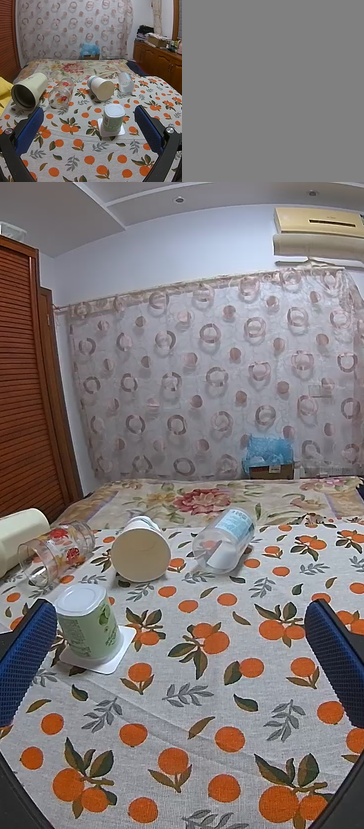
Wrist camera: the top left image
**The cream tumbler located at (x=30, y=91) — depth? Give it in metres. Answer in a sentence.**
The z-distance from the camera to the cream tumbler located at (x=30, y=91) is 0.272 m.

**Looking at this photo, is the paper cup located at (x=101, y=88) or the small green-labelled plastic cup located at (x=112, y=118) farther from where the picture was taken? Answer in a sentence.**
Out of the paper cup located at (x=101, y=88) and the small green-labelled plastic cup located at (x=112, y=118), the one further from the camera is the paper cup.

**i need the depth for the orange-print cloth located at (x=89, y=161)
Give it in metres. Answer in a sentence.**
The range from the camera to the orange-print cloth located at (x=89, y=161) is 0.178 m.

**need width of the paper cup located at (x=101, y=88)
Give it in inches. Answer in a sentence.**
To fit around the paper cup located at (x=101, y=88), the fingers should spread 2.5 in.

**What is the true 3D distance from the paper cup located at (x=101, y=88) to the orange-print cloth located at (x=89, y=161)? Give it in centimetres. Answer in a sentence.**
In the real scene, the paper cup located at (x=101, y=88) and the orange-print cloth located at (x=89, y=161) are separated by 21.5 cm, point to point.

